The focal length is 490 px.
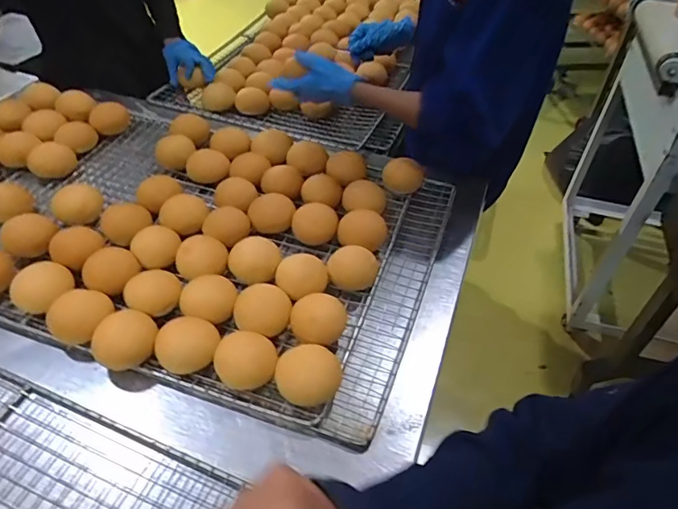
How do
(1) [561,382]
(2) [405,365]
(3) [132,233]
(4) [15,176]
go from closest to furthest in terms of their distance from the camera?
1. (2) [405,365]
2. (3) [132,233]
3. (4) [15,176]
4. (1) [561,382]

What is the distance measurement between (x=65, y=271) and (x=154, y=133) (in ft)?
1.415

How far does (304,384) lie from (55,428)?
302 mm

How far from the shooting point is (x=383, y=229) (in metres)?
0.800

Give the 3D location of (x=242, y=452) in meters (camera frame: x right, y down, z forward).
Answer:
(-0.112, 0.231, 0.572)

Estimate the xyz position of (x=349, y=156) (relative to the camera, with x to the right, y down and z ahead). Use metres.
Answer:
(0.019, -0.173, 0.868)

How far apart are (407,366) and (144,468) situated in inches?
13.24

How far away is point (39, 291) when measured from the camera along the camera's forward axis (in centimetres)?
67.5

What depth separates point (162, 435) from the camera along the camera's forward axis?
0.577m

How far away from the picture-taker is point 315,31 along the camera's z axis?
52.16 inches

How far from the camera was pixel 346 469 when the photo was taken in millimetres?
564

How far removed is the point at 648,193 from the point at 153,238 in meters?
1.088

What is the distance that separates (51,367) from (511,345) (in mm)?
1353

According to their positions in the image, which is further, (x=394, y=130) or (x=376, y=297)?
(x=394, y=130)

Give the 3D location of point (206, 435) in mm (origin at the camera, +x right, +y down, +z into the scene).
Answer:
(-158, 215, 584)

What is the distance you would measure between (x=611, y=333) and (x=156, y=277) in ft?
4.788

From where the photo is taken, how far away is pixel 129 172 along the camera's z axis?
3.118 feet

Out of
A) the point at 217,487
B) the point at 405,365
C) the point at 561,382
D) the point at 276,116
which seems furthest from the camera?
the point at 561,382

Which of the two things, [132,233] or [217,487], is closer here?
[217,487]

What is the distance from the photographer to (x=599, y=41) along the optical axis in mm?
2076

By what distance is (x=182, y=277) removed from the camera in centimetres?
73.7

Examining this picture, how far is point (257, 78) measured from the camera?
1.156 m

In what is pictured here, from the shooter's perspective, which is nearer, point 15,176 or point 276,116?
point 15,176
